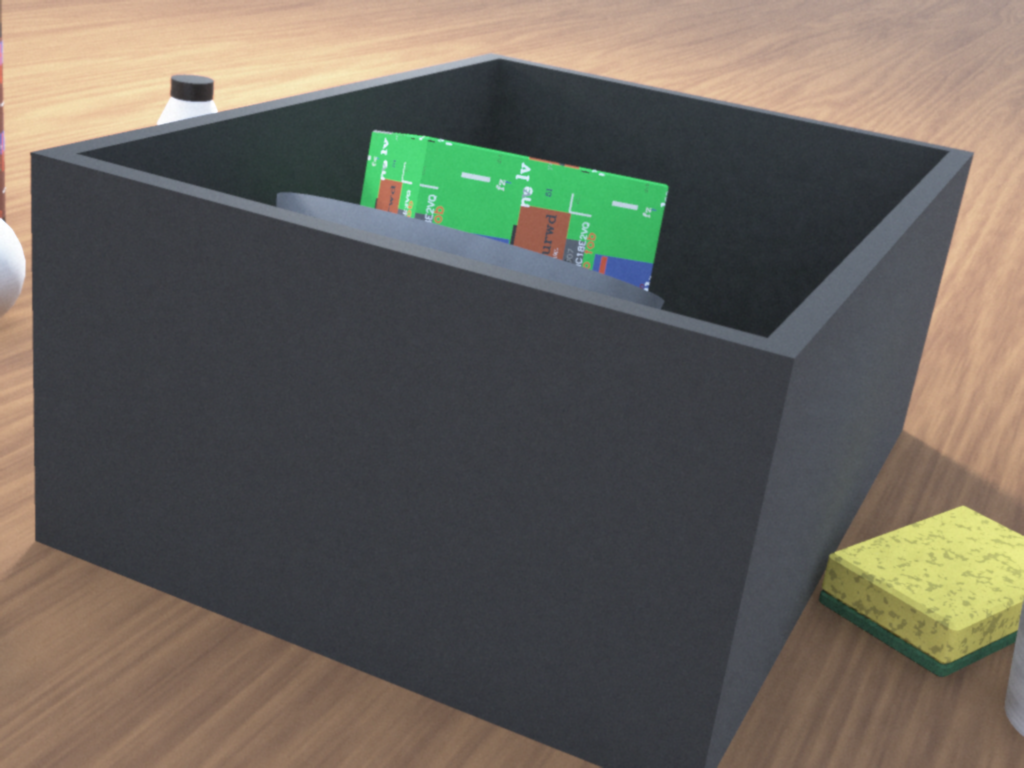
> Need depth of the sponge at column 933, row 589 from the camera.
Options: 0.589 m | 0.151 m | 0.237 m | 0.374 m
0.589 m
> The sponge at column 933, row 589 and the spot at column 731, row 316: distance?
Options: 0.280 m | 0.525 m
0.280 m
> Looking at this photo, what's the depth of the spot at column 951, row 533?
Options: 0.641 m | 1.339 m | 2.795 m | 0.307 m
0.641 m
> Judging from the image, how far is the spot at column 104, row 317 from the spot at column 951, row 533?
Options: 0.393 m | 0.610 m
0.393 m
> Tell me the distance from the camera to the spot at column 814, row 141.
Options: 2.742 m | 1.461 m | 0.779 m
0.779 m
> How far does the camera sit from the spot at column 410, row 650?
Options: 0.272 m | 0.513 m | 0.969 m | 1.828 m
0.513 m
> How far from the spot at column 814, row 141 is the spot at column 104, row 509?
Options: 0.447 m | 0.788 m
0.447 m
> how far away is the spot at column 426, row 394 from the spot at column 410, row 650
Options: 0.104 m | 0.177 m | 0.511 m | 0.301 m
0.104 m
